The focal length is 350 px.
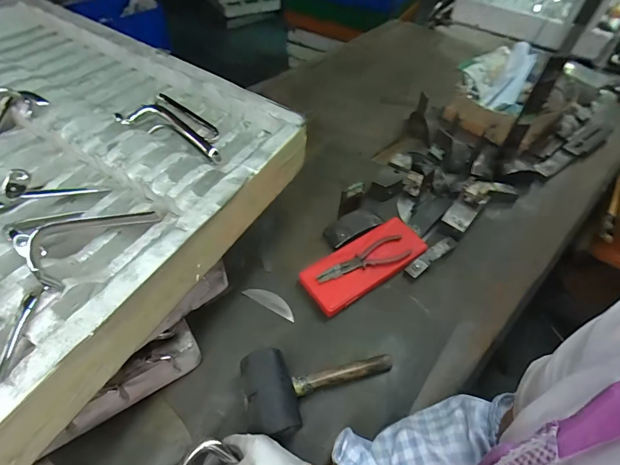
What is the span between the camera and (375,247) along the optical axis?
2.330 feet

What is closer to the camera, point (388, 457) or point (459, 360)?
point (388, 457)

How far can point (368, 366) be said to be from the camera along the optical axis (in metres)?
0.57

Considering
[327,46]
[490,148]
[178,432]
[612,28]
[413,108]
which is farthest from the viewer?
[327,46]

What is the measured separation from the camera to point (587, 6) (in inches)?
46.53

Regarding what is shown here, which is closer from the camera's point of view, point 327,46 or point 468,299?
point 468,299

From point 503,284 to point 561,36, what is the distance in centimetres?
123.7

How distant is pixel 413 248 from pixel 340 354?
258 mm

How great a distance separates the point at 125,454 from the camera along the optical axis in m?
0.50

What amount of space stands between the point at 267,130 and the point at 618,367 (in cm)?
42.4

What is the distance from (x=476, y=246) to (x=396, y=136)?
420 millimetres

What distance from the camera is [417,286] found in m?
0.69

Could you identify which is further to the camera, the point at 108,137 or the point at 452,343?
the point at 452,343

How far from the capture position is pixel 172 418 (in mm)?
531

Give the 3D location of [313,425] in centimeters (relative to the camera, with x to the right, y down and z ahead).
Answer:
(0.5, 28.7, 52.6)

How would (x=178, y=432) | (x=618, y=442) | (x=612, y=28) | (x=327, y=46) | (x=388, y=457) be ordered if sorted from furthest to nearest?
1. (x=327, y=46)
2. (x=612, y=28)
3. (x=178, y=432)
4. (x=388, y=457)
5. (x=618, y=442)

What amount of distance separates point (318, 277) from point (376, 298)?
0.12 metres

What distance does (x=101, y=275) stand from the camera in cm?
33.1

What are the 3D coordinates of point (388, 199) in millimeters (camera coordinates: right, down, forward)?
(188, -79, 852)

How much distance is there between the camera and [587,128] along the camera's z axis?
3.564ft

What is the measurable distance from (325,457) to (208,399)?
0.641 ft

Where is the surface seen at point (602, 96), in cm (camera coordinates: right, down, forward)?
(110.0, -51.2, 133.2)

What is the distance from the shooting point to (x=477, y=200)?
755mm
